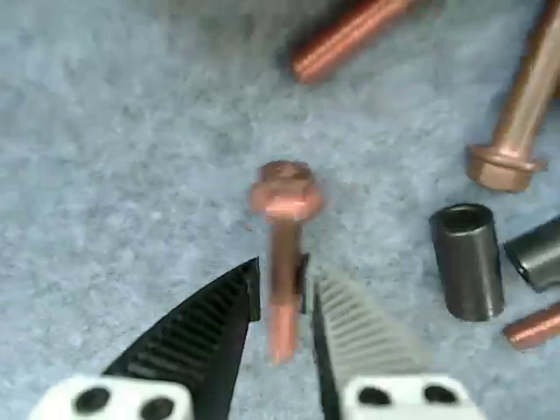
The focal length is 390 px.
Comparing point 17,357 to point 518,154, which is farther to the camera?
point 17,357

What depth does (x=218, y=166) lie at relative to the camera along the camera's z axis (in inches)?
4.70

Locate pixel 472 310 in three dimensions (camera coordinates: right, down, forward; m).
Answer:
(0.060, 0.031, 0.124)

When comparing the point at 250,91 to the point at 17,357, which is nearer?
the point at 250,91

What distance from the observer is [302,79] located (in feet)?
0.336

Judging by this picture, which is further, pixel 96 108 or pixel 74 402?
pixel 96 108

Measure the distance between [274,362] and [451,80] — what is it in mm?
117

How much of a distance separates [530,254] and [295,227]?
0.234ft

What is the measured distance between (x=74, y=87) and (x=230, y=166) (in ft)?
0.156

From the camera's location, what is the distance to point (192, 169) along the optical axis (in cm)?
12.0

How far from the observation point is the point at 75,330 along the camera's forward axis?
14.9 centimetres

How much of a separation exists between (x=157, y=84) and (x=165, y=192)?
3.3cm

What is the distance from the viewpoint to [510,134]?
10.3 centimetres

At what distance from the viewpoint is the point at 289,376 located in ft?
0.520

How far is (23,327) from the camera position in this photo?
14.9cm

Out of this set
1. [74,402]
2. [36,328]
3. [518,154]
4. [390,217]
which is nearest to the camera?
[74,402]

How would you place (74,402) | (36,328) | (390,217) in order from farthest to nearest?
1. (36,328)
2. (390,217)
3. (74,402)

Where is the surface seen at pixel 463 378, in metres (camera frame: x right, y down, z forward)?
(0.072, 0.066, 0.155)

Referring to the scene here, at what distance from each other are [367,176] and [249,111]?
4.0 centimetres

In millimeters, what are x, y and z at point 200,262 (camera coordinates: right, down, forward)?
(-27, 18, 135)

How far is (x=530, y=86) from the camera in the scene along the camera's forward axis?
9.9 centimetres

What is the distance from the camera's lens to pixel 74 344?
152 mm
